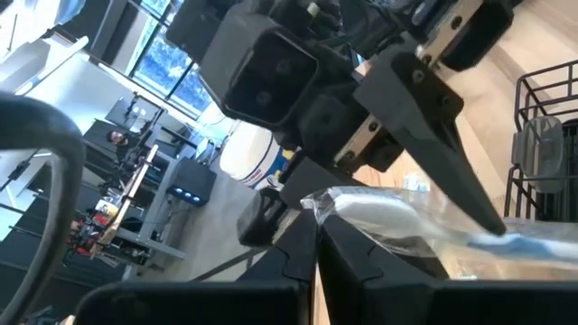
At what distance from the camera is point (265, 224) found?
0.186 metres

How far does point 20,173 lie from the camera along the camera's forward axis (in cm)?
347.0

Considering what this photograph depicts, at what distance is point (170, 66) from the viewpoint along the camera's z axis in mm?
4689

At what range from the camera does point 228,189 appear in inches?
134.96

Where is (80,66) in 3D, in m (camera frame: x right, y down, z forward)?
(-3.217, -1.516, 4.428)

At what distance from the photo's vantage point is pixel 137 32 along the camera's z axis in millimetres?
4447

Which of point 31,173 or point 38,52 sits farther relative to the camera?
point 38,52

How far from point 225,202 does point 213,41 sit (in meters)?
3.276

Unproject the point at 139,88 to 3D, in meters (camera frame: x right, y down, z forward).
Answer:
(-2.458, -1.255, 4.718)

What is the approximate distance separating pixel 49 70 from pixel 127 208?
105.42 inches

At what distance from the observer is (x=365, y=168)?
1.765ft

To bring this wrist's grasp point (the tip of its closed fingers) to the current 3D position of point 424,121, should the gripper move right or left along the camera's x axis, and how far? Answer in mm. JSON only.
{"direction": "right", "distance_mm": 46}

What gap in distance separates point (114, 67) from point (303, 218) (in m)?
5.551

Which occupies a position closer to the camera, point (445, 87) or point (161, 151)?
point (445, 87)

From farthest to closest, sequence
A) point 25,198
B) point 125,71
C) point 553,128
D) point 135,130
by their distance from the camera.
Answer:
point 125,71
point 135,130
point 25,198
point 553,128

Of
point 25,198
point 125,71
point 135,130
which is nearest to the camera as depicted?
point 25,198

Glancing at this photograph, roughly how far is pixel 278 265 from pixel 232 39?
11.7 cm

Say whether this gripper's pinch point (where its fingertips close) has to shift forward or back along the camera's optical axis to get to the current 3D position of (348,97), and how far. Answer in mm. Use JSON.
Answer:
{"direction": "forward", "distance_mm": 50}

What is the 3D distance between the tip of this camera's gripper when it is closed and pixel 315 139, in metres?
0.067

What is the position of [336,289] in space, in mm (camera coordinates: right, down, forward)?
(12, 33, 77)

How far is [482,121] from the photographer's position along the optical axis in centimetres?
40.0

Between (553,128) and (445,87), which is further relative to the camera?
(553,128)

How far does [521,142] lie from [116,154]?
14.234 feet

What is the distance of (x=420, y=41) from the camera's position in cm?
14.7

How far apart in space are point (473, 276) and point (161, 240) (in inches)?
155.06

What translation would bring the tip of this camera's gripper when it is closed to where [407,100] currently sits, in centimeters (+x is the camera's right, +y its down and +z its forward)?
(4.0, -4.7, 1.6)

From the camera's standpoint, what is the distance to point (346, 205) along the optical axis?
0.101 meters
